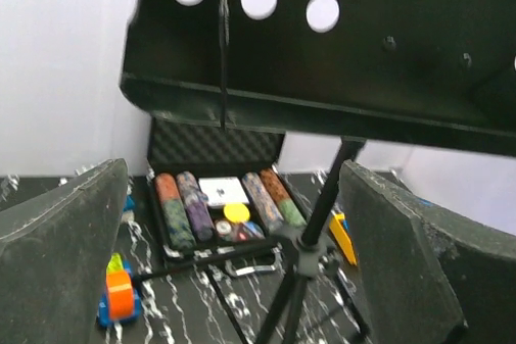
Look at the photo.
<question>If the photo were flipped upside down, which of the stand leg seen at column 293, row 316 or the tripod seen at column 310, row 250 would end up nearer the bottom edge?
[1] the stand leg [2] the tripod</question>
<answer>2</answer>
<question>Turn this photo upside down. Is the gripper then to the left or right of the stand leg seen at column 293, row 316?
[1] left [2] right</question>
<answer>2</answer>
